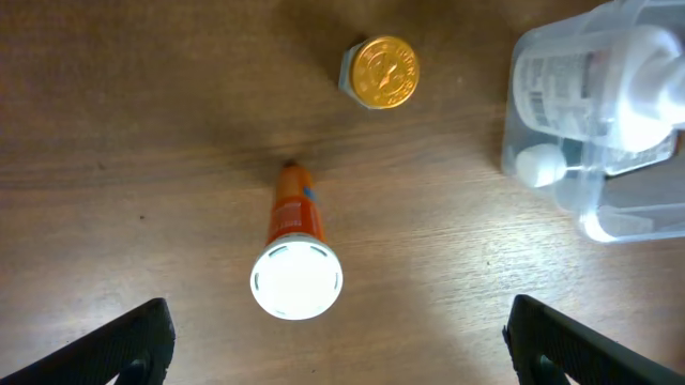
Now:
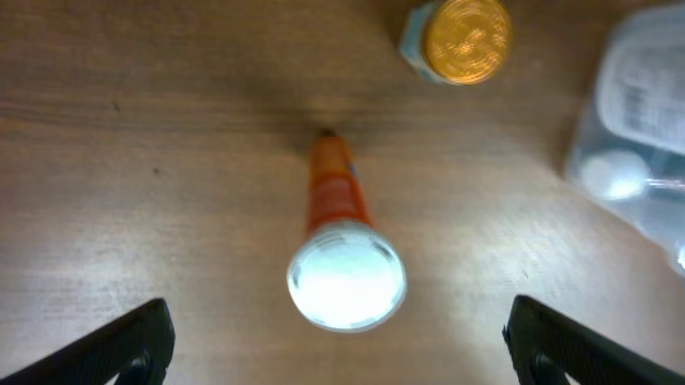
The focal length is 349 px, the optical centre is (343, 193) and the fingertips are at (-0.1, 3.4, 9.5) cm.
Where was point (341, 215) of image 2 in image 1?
[291, 231]
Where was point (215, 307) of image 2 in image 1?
[211, 334]
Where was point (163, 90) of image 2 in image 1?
[140, 147]
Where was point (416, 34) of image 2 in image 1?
[347, 73]
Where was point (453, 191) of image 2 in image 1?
[407, 198]
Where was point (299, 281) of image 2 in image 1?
[259, 285]
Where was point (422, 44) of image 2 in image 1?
[350, 81]
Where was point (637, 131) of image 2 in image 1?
[546, 126]
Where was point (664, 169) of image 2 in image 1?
[573, 155]
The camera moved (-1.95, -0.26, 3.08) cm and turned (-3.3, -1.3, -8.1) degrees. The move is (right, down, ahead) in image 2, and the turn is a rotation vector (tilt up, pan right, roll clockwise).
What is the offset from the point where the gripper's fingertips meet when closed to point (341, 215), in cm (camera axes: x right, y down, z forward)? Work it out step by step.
Match in image 1: (291, 231)
Lens distortion: small
Corrected for the turn = (291, 231) rotated by (3.3, 1.3, 8.1) degrees = (296, 204)
Shift in x = 296 − 341 = -45 px
Pixels from centre = 296 − 343 = -47 px
Depth = (focal length × move right − pixels from centre × move ahead) / shift = (349 × (-1.95) − (-47) × 3.08) / (-45) = (-680.55 − (-144.76)) / (-45) = -535.79 / (-45) = 11.9 cm
Right of the camera = (x − centre x) × depth / focal length = (341 − 343) × 11.9 / 349 = -0.1 cm
Down from the camera = (y − centre y) × depth / focal length = (215 − 193) × 11.9 / 349 = 0.8 cm
Offset = (right, down, depth) − fingertips = (-0.1, 0.8, 11.9) − (-0.1, 3.4, 9.5) = (0.0, -2.6, 2.4) cm
Would the fingertips close on that exact spot? no
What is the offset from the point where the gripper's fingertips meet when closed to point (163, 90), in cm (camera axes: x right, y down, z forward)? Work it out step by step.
Match in image 1: (140, 147)
Lens distortion: small
Corrected for the turn = (140, 147) rotated by (3.3, 1.3, 8.1) degrees = (158, 99)
Shift in y = 99 − 90 = 9 px, too small to triangulate
Depth by eye ≈ 20.7 cm
Right of the camera ≈ -10.8 cm
Down from the camera ≈ -6.2 cm
Offset = (right, down, depth) − fingertips = (-10.8, -6.2, 20.7) − (-0.1, 3.4, 9.5) = (-10.7, -9.6, 11.2) cm
Would the fingertips close on that exact spot? no
